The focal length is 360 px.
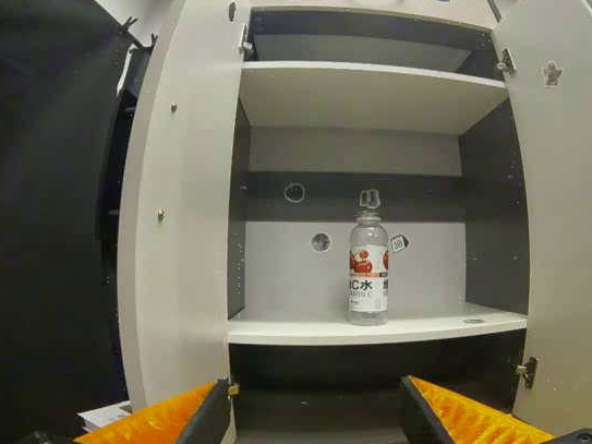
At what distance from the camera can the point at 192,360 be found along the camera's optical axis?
0.962ft

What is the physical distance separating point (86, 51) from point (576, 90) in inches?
51.80

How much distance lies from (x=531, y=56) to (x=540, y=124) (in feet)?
0.44

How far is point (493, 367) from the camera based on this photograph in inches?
20.61

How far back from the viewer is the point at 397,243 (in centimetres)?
71.5

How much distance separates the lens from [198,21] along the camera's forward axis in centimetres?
27.4

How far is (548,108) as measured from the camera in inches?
15.23

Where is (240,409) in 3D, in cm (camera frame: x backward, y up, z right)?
(-57.3, -40.5, -11.2)

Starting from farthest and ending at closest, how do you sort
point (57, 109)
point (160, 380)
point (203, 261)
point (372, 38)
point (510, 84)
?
1. point (57, 109)
2. point (372, 38)
3. point (510, 84)
4. point (203, 261)
5. point (160, 380)

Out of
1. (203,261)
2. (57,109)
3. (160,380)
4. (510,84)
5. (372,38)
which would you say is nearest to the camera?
(160,380)

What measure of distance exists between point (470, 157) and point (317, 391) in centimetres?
65.8

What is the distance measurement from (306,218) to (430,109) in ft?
1.16

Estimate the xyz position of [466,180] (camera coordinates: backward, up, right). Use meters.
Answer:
(-0.696, 0.106, 0.372)

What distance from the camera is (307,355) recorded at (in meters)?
0.68

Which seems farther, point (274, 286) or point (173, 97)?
point (274, 286)

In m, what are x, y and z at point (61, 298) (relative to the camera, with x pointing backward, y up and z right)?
(-0.799, -0.236, -0.663)

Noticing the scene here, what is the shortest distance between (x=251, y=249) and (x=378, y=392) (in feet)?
1.46

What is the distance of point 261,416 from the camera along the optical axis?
0.55m

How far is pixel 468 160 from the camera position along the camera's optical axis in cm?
68.0

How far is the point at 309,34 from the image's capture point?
0.61 metres

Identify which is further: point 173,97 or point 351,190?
point 351,190

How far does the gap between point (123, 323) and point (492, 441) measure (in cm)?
20.7

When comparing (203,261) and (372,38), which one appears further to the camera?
(372,38)
